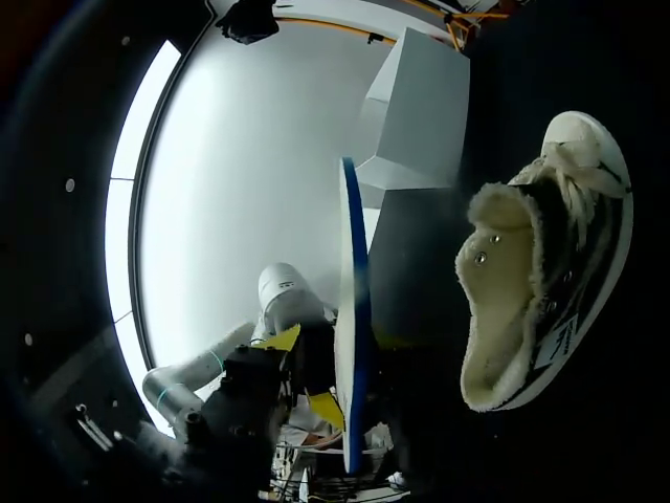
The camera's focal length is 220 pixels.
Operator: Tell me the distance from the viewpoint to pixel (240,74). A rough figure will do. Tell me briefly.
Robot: 1.2 m from the camera.
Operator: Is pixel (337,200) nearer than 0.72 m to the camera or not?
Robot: No
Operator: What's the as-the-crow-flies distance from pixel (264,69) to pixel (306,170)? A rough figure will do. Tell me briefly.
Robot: Straight line: 0.9 m.
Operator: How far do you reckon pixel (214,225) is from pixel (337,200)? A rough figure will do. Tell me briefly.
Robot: Roughly 0.9 m in a straight line.
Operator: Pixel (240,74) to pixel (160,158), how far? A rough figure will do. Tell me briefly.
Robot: Looks like 0.9 m.
